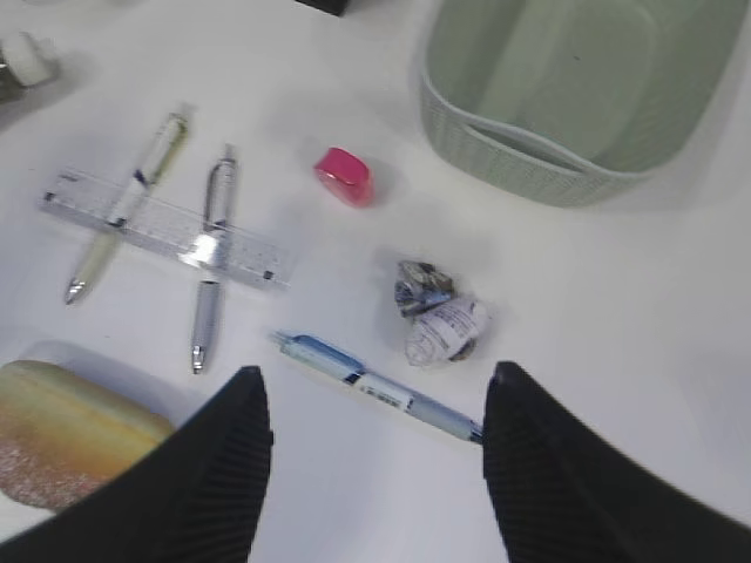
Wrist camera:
**Question:** If something struck the empty woven-look basket seen at [528, 153] on its right as seen in the photo, would the empty woven-look basket seen at [528, 153] move toward the edge or the middle of the frame?
**Answer:** the middle

**Question:** If the camera were level and pointing due north, would the empty woven-look basket seen at [528, 153] be toward the west or east?
**Answer:** east

